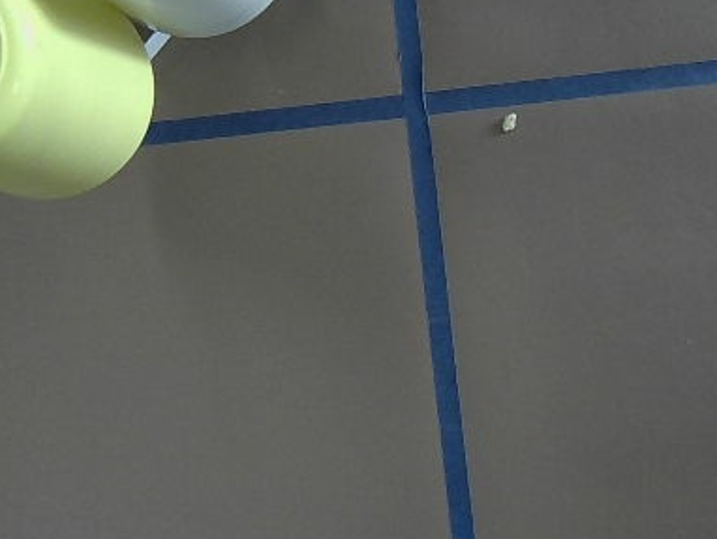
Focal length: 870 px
measured depth of pixel [470, 147] (centimeters): 36.9
pixel [577, 40] range from camera (centimeters): 36.3
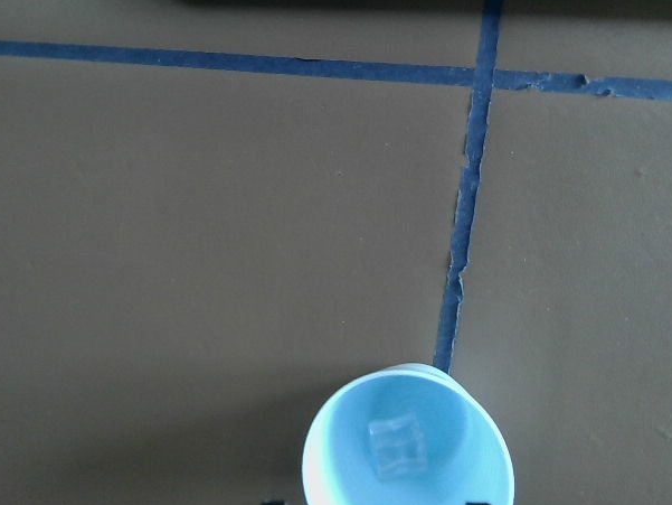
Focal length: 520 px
measured depth of pixel [334, 26] (centimeters): 28.5
pixel [584, 304] range from camera (centimeters): 25.5
